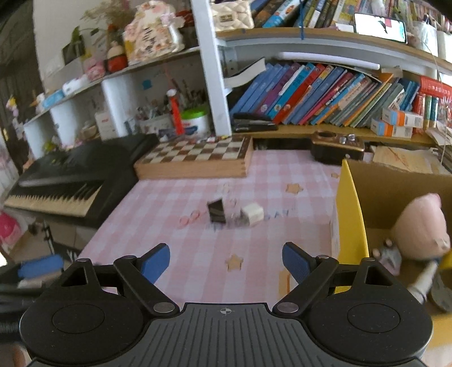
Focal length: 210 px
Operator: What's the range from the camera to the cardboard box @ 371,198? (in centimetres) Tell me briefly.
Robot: Roughly 25.3 centimetres from the viewpoint.
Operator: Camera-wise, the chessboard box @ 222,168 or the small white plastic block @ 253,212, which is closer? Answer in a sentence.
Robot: The small white plastic block is closest.
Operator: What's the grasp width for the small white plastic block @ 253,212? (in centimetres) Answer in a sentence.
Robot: My estimate is 3.3 centimetres.
